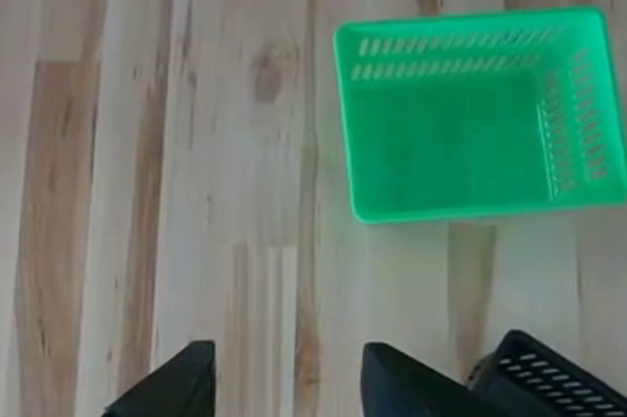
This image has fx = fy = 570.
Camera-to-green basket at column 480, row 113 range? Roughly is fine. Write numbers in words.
Fourteen inches
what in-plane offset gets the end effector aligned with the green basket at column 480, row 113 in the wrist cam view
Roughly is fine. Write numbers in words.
Right by five inches, up by one inch
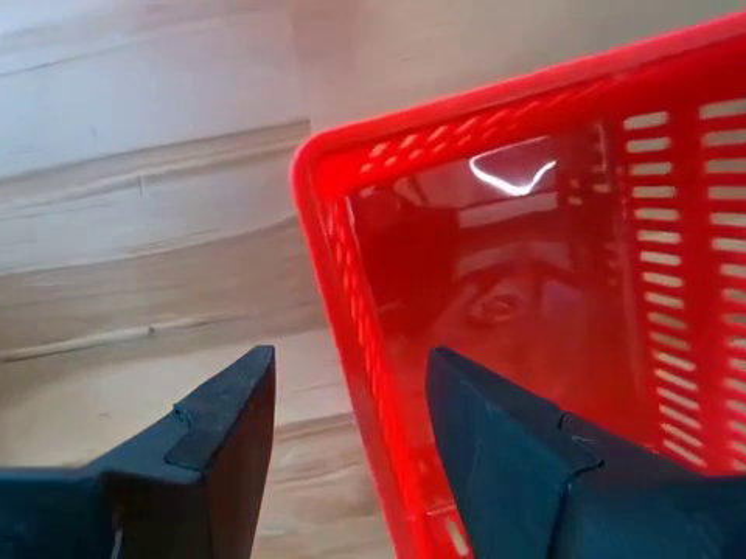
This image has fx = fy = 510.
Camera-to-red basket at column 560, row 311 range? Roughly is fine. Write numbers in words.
Seven inches
